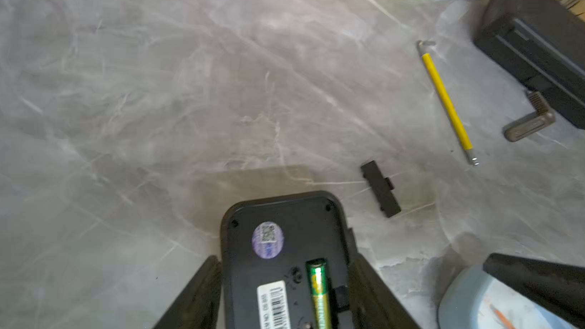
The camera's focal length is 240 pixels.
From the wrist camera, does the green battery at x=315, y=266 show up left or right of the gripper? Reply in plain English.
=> The green battery at x=315, y=266? right.
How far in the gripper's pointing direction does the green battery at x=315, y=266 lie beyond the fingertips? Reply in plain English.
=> 5.5 centimeters ahead.
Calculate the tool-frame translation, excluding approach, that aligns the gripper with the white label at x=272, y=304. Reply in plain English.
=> I'd say 0.8 centimeters to the left and 8.2 centimeters down.
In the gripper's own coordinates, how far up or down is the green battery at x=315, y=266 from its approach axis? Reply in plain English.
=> In the gripper's own frame, the vertical correction needed to align with the green battery at x=315, y=266 is 7.3 centimeters down.
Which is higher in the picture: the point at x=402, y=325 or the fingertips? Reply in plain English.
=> The fingertips are higher in the picture.
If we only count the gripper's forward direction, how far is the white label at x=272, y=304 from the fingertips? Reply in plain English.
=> 3.4 centimeters along the approach axis.
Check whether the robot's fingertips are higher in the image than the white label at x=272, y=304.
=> Yes.
